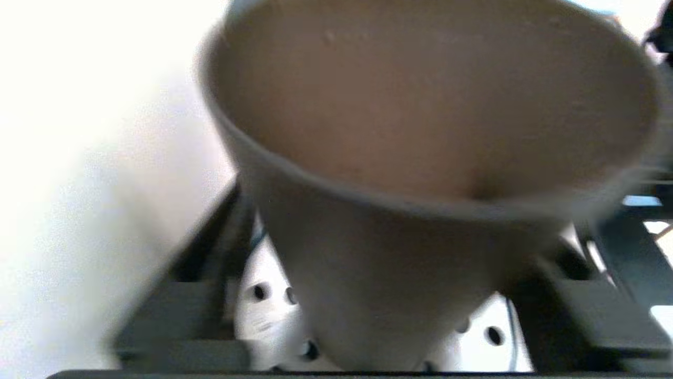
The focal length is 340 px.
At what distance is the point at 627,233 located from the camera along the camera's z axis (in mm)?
293

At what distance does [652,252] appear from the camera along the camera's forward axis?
0.280 meters

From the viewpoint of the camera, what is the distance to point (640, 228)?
0.971ft
